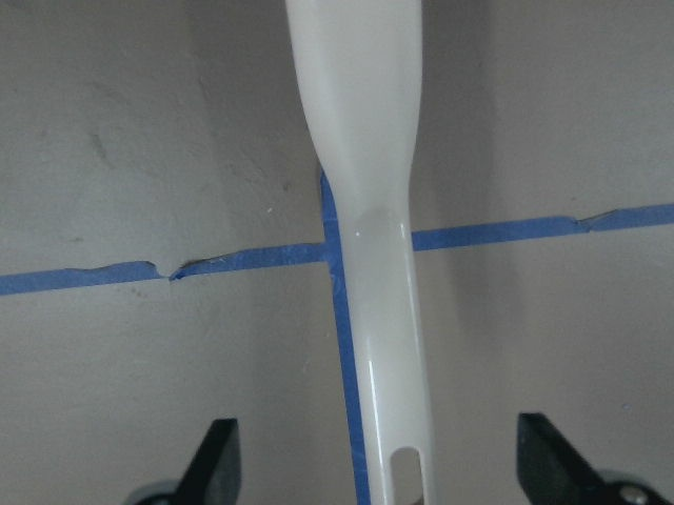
- What's the distance from my viewpoint to the spot at (50, 438)?
- Approximately 10.5 inches
- Can you tell me which is farther away, the spot at (409, 318) or the spot at (295, 173)?
- The spot at (295, 173)
- I'm trying to figure out how much farther back the spot at (263, 390) is than the spot at (110, 150). Any idea?
- Approximately 2.1 inches
- What depth would a depth sensor at the camera report for the spot at (428, 264)?
- Approximately 8.9 inches
- What's the z-distance of the spot at (572, 305) from the camera?
- Approximately 9.4 inches
- What's the distance between the spot at (572, 305) and the spot at (263, 390)?
- Approximately 6.3 inches
